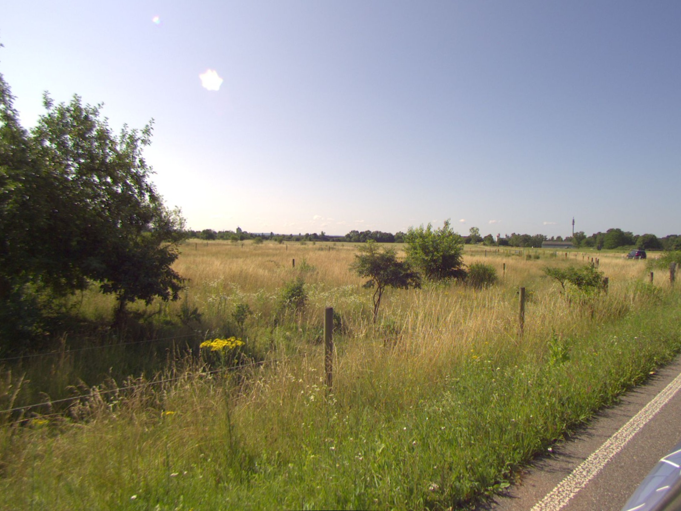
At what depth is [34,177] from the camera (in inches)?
300

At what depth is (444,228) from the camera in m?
24.2

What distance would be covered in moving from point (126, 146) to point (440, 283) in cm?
1568

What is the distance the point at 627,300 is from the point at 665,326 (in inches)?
238

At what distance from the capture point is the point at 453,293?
59.5ft

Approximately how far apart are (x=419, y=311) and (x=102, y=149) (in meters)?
9.35

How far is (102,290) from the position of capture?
8.96 m

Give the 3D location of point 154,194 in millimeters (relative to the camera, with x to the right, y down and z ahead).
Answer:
(-5209, -1639, 11750)

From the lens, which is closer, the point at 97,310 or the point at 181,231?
the point at 181,231

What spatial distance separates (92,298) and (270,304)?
6104mm

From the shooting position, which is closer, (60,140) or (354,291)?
(60,140)

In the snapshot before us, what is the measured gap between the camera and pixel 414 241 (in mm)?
24921

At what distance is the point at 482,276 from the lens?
23.9 metres

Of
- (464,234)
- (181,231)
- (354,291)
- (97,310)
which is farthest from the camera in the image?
(464,234)

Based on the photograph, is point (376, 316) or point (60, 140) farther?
point (376, 316)

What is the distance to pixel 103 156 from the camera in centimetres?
1076

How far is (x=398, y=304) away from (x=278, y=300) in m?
4.43

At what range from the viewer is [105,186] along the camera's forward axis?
1169 cm

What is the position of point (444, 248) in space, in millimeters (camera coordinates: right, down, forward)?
(5730, -392, 23302)

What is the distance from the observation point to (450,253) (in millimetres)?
22827

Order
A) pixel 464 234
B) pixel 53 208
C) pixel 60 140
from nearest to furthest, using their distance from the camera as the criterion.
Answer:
1. pixel 53 208
2. pixel 60 140
3. pixel 464 234

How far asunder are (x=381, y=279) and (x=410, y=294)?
5.57 metres

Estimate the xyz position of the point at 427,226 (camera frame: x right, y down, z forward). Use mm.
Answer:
(5236, -1642, 25323)
